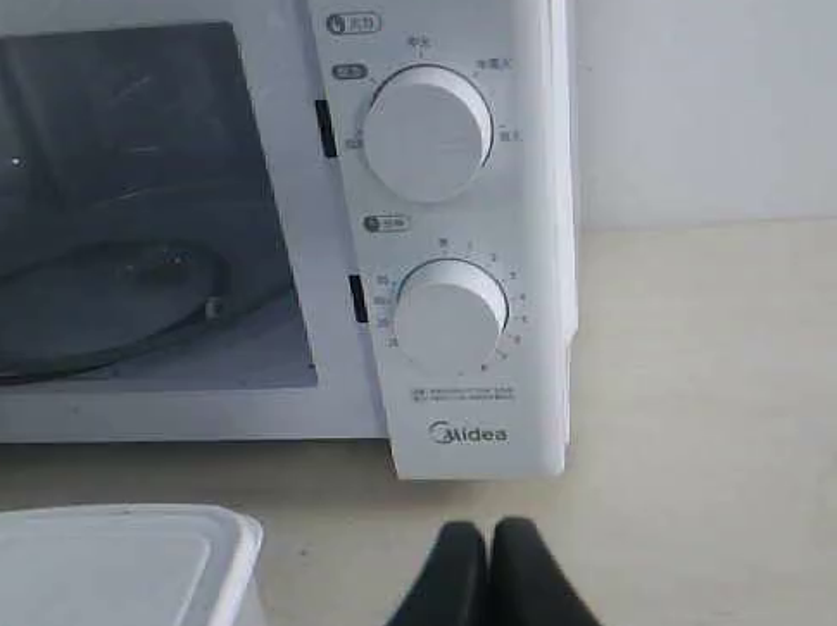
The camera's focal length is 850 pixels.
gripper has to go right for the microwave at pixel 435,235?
no

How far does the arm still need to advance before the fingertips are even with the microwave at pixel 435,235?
about 226 mm

